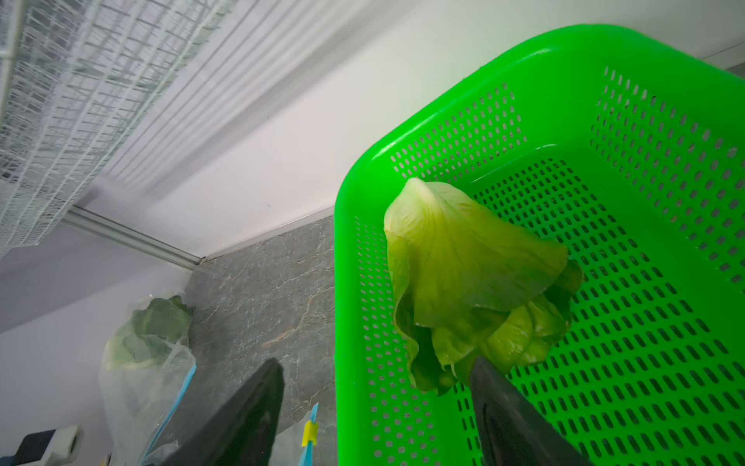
(1) wrist view, fingers at the green basket at pixel (591, 134), up or down?
Solution: Up.
(2) What left-right shift would put the TCP in line with the green basket at pixel (591, 134)?
Solution: Right by 18.9 cm.
(3) If the hand keeps moving straight where it points, how far until the fingertips are level with the green basket at pixel (591, 134)?
Solution: 17.9 cm.
